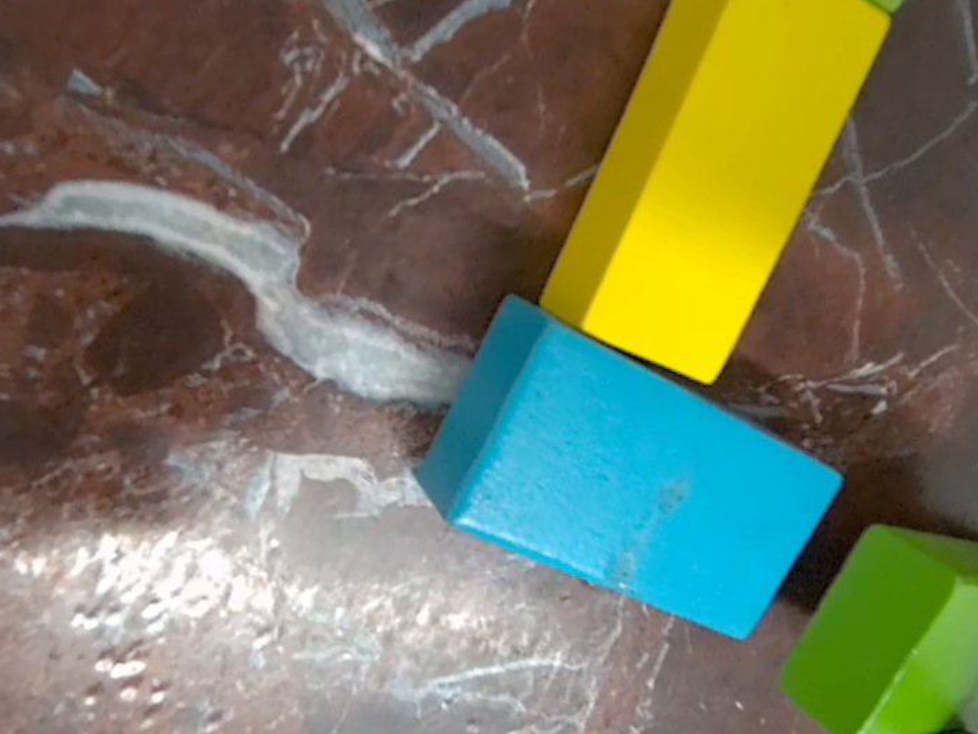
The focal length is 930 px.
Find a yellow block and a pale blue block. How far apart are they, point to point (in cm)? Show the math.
Yellow block: pixel (773, 35), depth ≈ 11.8 cm
Pale blue block: pixel (588, 462), depth ≈ 12.9 cm
Difference across the image ≈ 5.5 cm
Depth difference = 12.9 − 11.8 = 1.1 cm
Straight-line distance = √(difference across the image² + depth difference²) = √(5.5² + 1.1²) = 5.6 cm
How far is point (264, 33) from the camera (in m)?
0.11
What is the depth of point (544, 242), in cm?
13.2
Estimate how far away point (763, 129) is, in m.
0.12
